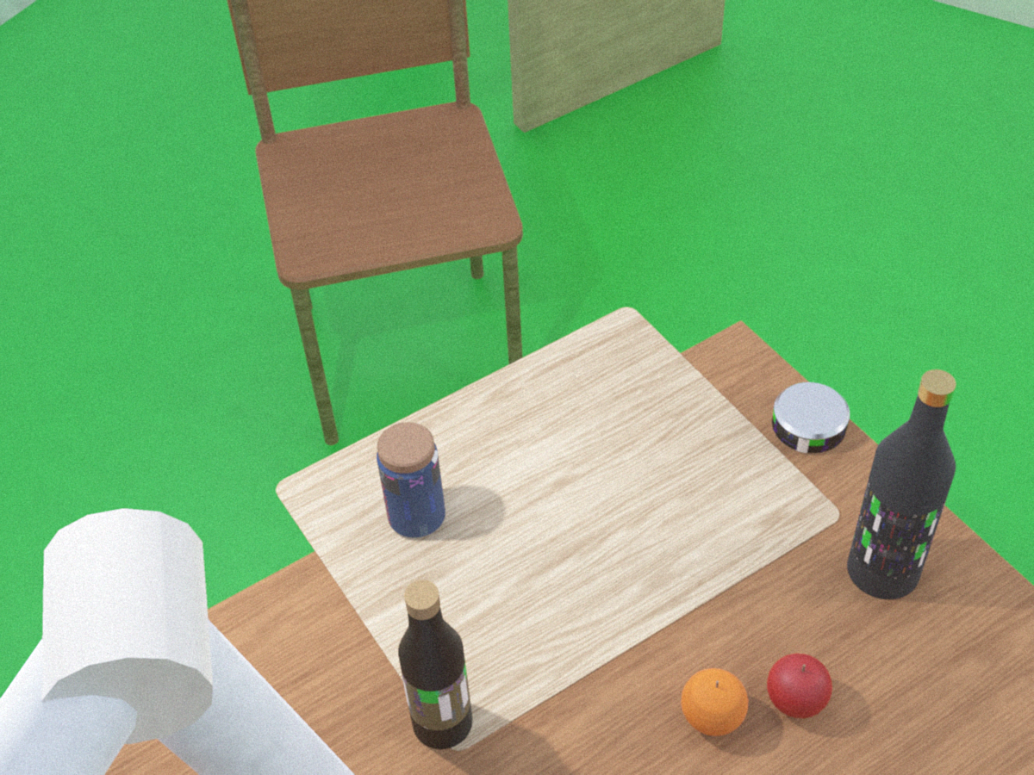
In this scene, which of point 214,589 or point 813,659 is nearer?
point 813,659

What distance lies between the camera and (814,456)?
5.092ft

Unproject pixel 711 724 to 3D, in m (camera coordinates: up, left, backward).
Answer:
(-0.320, -0.184, -1.296)

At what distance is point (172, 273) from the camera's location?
3.042m

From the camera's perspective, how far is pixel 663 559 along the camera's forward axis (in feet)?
4.809

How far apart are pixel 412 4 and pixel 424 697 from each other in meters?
1.560

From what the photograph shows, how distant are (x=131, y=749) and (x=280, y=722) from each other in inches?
22.06

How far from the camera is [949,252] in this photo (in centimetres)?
299.3

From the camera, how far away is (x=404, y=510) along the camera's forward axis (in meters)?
1.452

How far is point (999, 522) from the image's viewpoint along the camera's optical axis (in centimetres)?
252.0

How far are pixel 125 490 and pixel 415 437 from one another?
1396 mm

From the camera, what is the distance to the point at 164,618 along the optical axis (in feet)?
2.373

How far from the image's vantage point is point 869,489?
4.388 feet

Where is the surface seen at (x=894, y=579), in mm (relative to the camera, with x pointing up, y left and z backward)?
(-197, -386, -1397)

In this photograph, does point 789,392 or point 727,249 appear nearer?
point 789,392

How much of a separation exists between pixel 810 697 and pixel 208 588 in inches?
57.37

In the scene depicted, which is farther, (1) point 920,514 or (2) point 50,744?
(1) point 920,514
